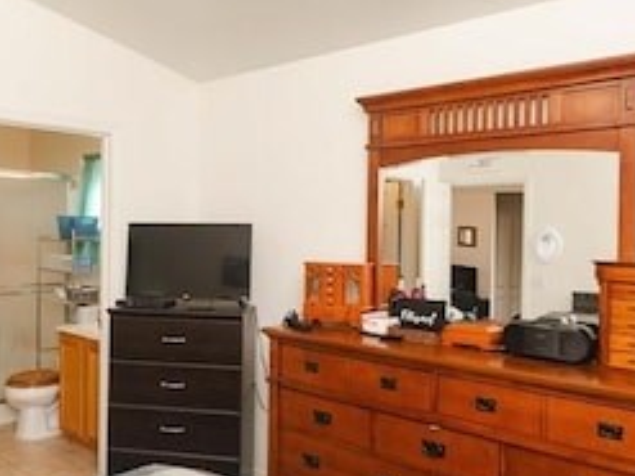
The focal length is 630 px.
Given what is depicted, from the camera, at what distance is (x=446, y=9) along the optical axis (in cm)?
270

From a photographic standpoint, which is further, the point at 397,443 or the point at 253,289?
the point at 253,289

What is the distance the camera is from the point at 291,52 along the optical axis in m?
3.26

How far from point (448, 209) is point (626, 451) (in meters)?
1.22

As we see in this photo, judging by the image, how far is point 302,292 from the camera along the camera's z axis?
3.31 m

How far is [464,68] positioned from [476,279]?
2.94 feet

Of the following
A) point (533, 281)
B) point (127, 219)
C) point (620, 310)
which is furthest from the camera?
point (127, 219)

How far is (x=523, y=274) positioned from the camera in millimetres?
2635

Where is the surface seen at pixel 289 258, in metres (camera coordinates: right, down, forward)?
(-0.18, 0.11, 3.39)

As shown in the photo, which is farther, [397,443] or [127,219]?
[127,219]

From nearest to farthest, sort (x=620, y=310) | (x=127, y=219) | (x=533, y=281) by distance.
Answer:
(x=620, y=310) → (x=533, y=281) → (x=127, y=219)

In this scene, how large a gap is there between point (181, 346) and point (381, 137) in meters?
1.38

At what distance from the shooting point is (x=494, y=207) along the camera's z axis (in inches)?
108

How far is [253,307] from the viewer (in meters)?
3.42

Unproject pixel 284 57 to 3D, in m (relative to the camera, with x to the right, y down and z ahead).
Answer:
(-0.21, -0.95, 3.33)

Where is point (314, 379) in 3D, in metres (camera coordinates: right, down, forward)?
(-0.04, 0.58, 2.63)

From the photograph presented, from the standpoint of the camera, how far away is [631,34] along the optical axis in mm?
2413

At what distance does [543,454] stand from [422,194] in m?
1.24

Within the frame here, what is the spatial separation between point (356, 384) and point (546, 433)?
0.71 meters

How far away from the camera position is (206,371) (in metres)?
3.05

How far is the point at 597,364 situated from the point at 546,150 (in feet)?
2.67

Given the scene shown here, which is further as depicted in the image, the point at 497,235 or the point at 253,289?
the point at 253,289

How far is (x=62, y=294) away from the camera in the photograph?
176 inches
